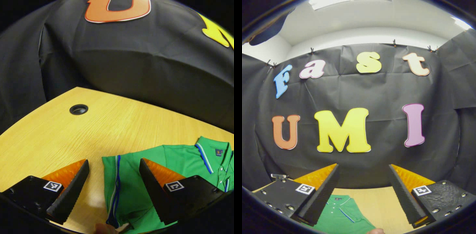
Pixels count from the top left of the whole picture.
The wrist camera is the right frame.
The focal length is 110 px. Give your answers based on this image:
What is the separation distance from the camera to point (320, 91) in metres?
0.685

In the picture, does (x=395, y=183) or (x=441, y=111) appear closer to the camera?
(x=395, y=183)

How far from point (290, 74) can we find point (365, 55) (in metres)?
0.696

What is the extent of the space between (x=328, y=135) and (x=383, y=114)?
0.379 m

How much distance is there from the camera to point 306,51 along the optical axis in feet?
2.506

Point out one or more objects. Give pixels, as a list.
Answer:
- shirt collar (343, 200)
- tabletop (384, 204)

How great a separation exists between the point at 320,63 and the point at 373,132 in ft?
2.453

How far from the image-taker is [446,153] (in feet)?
1.814

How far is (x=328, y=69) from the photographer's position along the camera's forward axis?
72.4 centimetres

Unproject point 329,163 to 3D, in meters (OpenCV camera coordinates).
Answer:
(-0.197, 0.345, 0.607)

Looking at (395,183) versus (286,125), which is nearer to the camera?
(395,183)

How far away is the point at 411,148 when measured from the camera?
0.590 metres

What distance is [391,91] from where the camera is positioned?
2.199 ft

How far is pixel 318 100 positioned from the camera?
2.235 feet

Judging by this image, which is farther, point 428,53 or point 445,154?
point 428,53

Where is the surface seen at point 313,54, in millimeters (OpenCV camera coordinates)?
(-447, -674, 748)

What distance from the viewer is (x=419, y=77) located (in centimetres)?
66.0

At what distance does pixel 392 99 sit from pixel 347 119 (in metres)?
0.327
